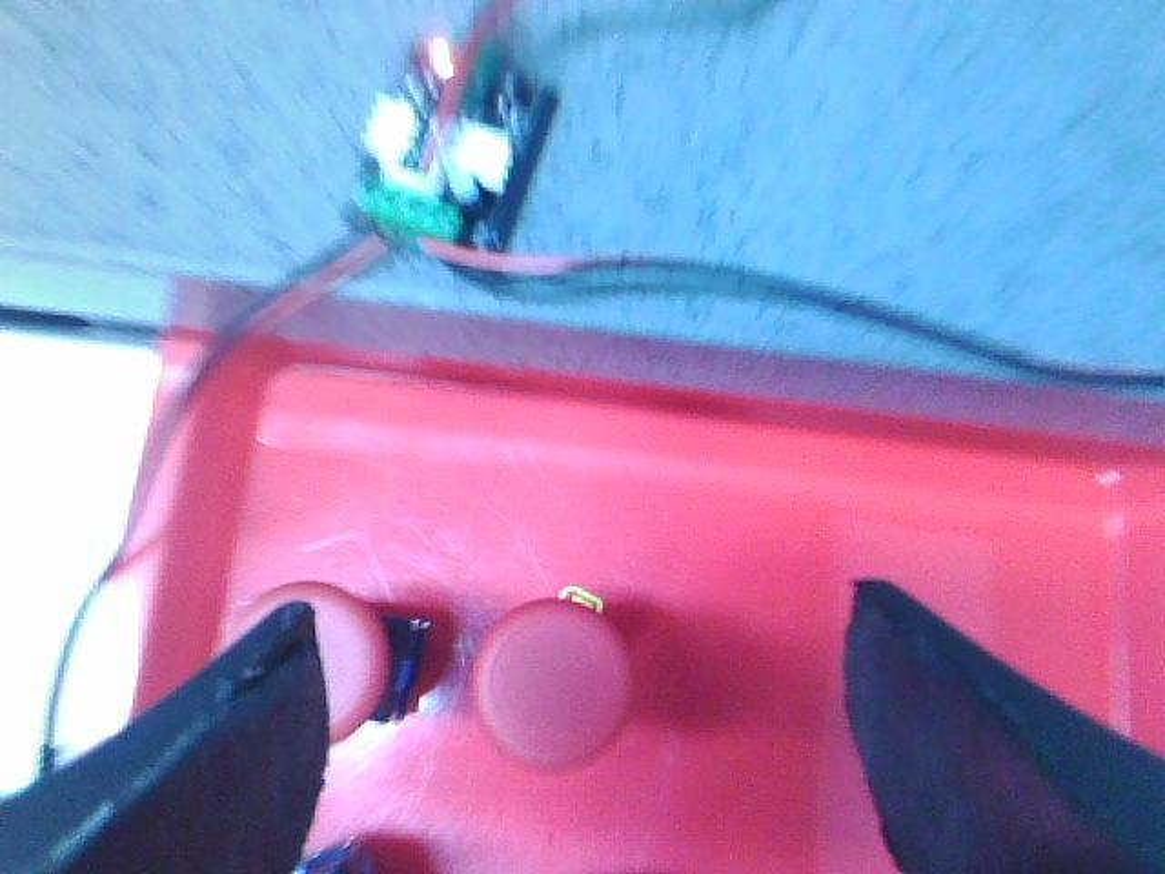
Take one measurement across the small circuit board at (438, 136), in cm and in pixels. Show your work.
True size ≈ 3.8 cm
Opposite edges: (369, 113), (533, 168)
Size in pixels = √((533 - 369)² + (168 - 113)²) = 173 px
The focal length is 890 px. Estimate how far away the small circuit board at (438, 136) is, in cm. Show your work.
Distance from the camera = focal length × true size / size in pixels = 890 × 3.8 / 173 = 19.5 cm
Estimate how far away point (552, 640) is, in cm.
20.6
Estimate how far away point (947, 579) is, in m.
0.287
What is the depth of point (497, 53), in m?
0.206
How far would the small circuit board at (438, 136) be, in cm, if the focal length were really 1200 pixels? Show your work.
Distance from the camera = focal length × true size / size in pixels = 1200 × 3.8 / 173 = 26.4 cm
